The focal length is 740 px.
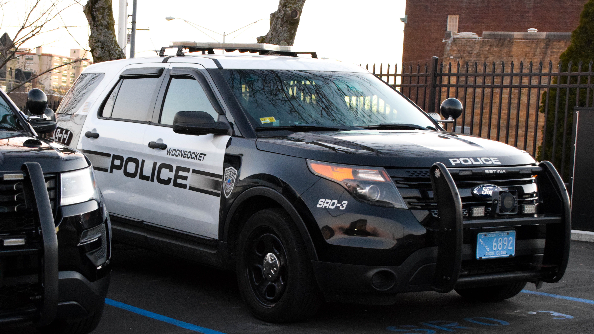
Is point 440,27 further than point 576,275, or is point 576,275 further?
point 440,27

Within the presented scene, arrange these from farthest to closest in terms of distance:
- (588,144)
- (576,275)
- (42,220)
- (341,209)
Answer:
(588,144), (576,275), (341,209), (42,220)

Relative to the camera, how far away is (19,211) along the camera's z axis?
3.72 m

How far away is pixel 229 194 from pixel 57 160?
1477 mm

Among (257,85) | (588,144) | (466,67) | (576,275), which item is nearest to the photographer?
(257,85)

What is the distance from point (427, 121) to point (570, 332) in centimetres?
204

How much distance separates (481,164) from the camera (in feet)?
15.5

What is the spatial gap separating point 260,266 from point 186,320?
2.12ft

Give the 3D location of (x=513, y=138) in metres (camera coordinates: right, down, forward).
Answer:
(7.62, -1.00, 26.03)

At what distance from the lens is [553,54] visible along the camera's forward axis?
36.0 meters

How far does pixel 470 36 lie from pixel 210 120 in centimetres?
3395

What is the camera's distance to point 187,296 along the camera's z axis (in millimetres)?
5862

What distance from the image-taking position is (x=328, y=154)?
184 inches

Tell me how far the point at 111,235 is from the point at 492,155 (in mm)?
2727

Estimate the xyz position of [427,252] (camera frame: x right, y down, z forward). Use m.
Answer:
(0.79, 0.52, 4.49)

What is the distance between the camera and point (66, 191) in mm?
3979

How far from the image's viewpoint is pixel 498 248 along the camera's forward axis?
4.73 metres

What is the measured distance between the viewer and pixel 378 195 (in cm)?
451

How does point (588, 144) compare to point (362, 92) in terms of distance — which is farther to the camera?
point (588, 144)

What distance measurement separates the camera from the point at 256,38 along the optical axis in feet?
43.3

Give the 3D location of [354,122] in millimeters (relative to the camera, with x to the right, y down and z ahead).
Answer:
(433, -338, 5606)

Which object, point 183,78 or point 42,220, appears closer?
point 42,220

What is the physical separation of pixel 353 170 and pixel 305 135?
720mm
